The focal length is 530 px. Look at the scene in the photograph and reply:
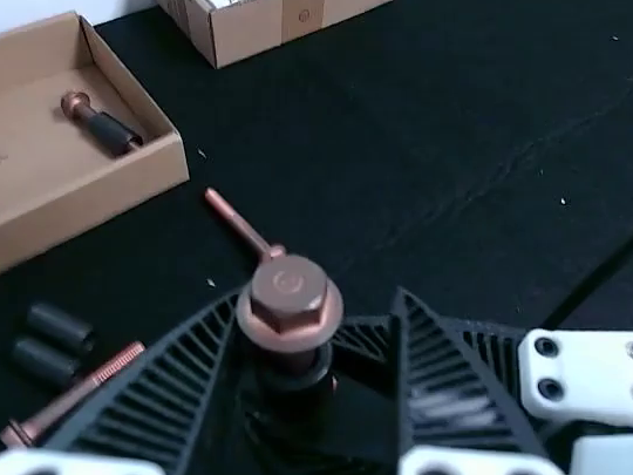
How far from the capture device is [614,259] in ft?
1.104

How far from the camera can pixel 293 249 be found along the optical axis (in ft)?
1.047

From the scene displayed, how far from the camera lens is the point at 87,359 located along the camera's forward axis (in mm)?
271

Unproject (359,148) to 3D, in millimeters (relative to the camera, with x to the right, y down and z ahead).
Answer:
(29, -61, 365)

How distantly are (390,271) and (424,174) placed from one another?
0.082 metres

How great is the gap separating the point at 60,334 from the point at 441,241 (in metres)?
0.222

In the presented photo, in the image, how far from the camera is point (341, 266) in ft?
1.029

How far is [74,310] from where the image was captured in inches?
11.18

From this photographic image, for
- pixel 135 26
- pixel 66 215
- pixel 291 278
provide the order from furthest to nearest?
pixel 135 26, pixel 66 215, pixel 291 278

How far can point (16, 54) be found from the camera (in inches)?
14.14

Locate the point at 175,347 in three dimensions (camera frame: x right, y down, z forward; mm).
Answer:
(-27, 21, 100)

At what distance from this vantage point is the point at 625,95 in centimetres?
41.8

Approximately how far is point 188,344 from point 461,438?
0.171 ft

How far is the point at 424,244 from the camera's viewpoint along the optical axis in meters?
0.330

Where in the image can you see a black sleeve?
(291, 371)

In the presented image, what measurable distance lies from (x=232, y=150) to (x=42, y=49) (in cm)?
15.5

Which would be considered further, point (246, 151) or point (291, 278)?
point (246, 151)

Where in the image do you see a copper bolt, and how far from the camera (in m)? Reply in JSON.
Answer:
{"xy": [288, 298], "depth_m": 0.105}

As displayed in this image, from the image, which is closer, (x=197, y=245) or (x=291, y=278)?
(x=291, y=278)
